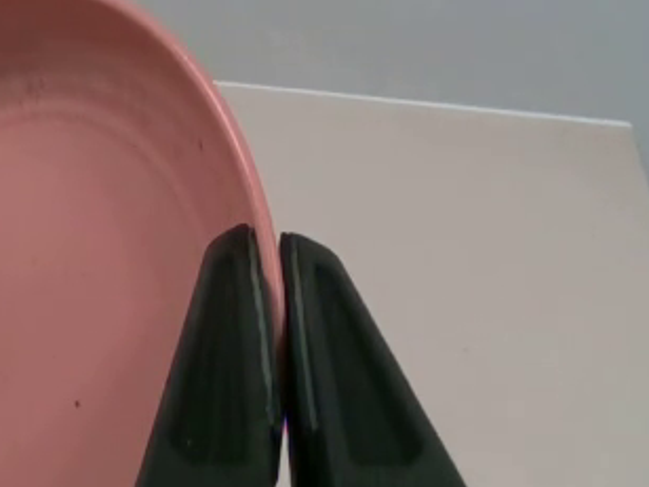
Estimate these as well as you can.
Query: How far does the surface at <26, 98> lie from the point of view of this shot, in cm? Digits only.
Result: 16.4
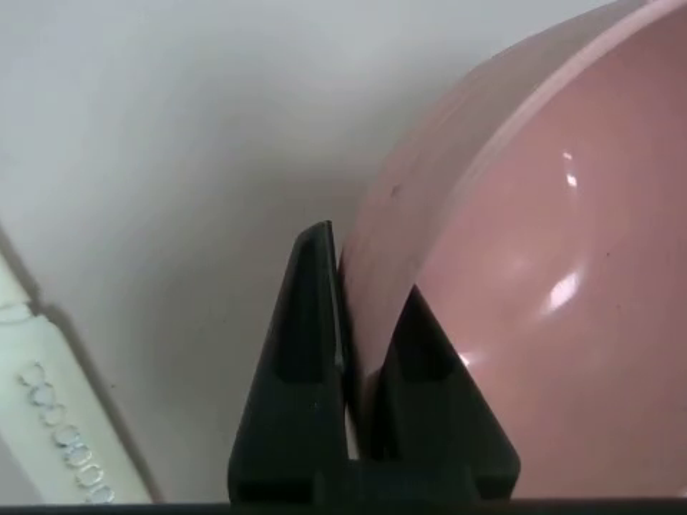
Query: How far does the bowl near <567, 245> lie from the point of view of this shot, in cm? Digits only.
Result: 15.5
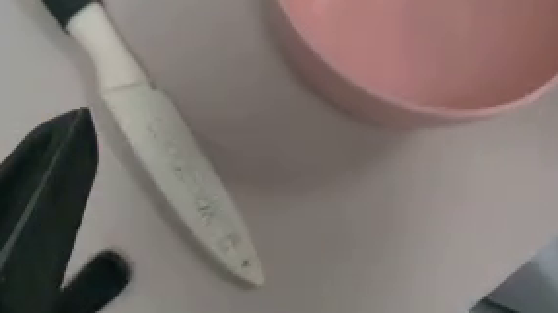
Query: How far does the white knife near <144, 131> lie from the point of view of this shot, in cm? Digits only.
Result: 29.0
